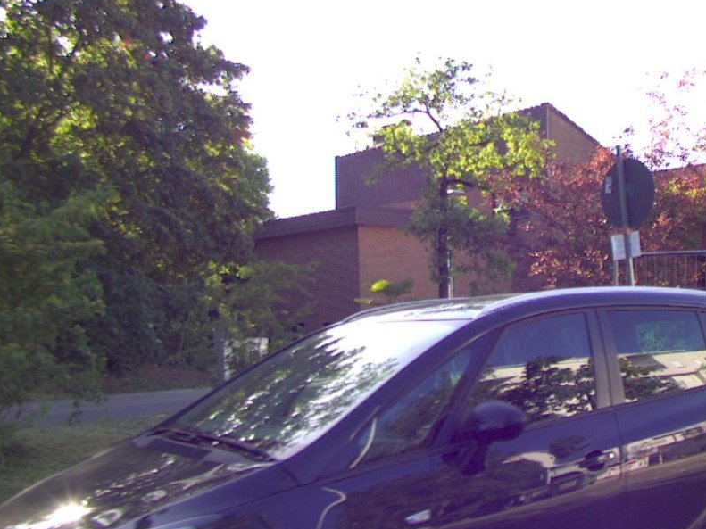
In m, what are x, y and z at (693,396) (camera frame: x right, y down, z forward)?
(1.67, 0.62, 4.18)

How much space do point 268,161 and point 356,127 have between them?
1308 inches

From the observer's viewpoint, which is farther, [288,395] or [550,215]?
[550,215]

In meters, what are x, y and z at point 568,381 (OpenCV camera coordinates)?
(1.02, 0.53, 4.07)

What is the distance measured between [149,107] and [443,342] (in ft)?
59.3

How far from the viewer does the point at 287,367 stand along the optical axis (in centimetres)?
404

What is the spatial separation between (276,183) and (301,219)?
2776 centimetres

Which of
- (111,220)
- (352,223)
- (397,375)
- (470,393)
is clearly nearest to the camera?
(397,375)

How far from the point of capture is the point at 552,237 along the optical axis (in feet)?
34.0

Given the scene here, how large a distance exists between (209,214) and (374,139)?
859 cm

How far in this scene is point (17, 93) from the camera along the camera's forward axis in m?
17.3

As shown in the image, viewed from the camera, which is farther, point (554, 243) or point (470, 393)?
point (554, 243)

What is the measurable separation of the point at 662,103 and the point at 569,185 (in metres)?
2.42

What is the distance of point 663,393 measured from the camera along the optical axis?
410cm

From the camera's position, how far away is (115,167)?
63.5 ft

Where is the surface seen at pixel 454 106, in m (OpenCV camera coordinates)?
(1.71, -2.49, 14.52)

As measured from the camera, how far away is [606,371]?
12.9ft

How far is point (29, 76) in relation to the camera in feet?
58.1

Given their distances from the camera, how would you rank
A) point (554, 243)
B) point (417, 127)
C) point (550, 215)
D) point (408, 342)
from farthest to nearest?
point (417, 127) → point (550, 215) → point (554, 243) → point (408, 342)

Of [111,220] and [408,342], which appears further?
[111,220]

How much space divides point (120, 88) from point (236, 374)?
47.4 ft

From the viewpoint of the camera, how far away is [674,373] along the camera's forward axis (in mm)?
4157

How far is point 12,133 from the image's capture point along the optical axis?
21060 mm
